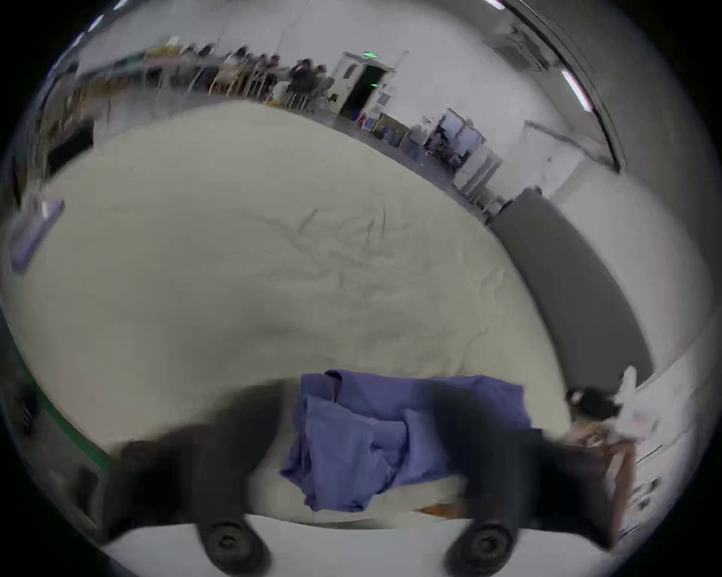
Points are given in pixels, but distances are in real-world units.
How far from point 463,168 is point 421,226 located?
23.847 ft

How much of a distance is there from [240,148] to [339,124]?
5.398 metres

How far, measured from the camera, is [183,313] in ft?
0.577

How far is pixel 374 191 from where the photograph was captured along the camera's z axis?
622mm

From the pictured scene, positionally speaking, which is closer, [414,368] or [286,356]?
[286,356]

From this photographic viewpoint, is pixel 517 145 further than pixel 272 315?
Yes

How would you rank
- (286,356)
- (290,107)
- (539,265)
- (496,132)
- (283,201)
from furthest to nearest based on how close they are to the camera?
(496,132)
(290,107)
(539,265)
(283,201)
(286,356)

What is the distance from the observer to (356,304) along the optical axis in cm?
31.2

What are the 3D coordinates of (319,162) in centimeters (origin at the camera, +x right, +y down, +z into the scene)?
(-12.9, -39.1, 57.4)

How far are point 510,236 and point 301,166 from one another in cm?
143.2

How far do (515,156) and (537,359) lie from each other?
8.494 meters

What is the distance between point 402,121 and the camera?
5.178m

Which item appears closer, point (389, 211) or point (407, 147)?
point (389, 211)

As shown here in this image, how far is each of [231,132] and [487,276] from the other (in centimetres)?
102.5

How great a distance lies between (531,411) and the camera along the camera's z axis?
0.404 meters

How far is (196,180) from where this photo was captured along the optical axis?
28.7 centimetres

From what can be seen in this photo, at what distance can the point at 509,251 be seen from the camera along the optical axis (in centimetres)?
122.7

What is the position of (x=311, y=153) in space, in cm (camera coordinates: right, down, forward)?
(-16.4, -44.5, 59.6)

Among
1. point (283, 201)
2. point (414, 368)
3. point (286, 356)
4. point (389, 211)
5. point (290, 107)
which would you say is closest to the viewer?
point (286, 356)

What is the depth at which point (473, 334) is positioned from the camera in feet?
1.428

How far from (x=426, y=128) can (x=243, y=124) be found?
274.55 inches

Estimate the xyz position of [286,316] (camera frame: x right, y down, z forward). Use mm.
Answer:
(-89, 33, 243)

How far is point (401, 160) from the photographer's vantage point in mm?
4562
